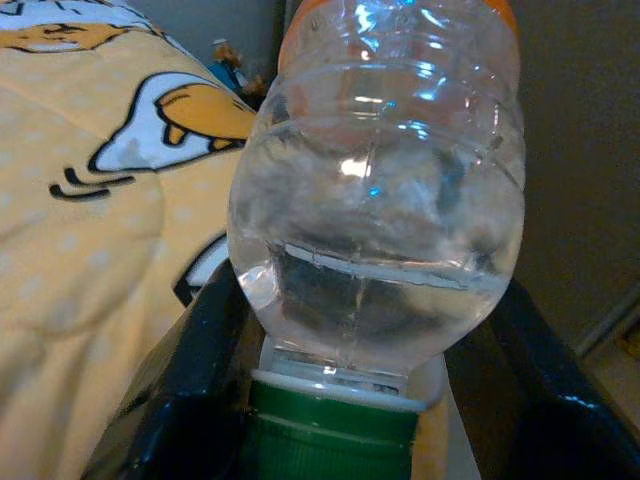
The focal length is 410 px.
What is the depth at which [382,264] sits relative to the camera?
68 millimetres

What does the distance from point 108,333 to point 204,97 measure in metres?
0.171

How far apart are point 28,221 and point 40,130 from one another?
72 millimetres

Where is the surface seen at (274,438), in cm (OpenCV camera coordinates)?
(-0.7, 3.2, 6.5)

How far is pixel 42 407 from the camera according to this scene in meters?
0.135

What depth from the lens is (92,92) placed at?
0.248 meters

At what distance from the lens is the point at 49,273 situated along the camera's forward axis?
0.154m

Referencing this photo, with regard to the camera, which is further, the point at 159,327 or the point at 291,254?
the point at 159,327

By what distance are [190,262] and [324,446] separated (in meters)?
0.121

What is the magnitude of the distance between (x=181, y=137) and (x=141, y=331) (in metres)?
0.117

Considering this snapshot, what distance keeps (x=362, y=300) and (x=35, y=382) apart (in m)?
0.127

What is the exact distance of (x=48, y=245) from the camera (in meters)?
0.162

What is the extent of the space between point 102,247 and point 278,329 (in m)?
0.122

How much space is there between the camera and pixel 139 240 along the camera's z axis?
172mm

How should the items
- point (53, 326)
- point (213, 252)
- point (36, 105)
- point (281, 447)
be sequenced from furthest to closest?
point (36, 105)
point (213, 252)
point (53, 326)
point (281, 447)

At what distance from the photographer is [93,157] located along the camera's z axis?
8.01 inches

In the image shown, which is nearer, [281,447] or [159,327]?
[281,447]

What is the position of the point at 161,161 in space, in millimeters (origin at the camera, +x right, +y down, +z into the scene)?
(-80, -39, 208)

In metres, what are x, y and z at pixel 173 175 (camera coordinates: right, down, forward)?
(-0.071, -0.031, 0.202)

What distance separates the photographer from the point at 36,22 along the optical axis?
33.4 cm

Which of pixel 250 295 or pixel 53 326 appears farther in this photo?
pixel 53 326

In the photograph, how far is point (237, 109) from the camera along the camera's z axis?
266mm

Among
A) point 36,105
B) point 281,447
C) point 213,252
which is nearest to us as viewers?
point 281,447
